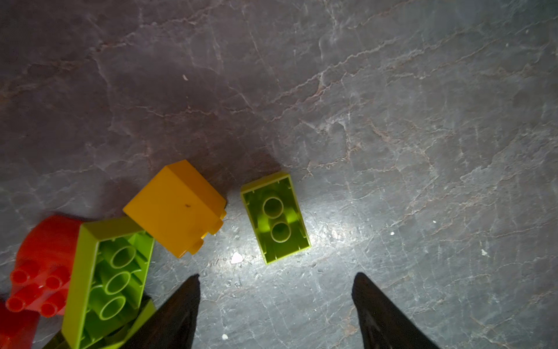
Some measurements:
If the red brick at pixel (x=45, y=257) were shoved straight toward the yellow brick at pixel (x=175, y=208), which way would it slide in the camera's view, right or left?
right
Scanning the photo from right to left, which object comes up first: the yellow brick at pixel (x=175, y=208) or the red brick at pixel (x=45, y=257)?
the yellow brick
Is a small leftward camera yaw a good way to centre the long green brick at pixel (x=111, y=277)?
yes
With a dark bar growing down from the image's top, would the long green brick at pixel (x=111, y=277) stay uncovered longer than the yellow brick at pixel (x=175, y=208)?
yes
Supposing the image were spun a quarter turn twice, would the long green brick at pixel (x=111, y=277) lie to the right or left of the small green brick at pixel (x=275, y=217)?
right
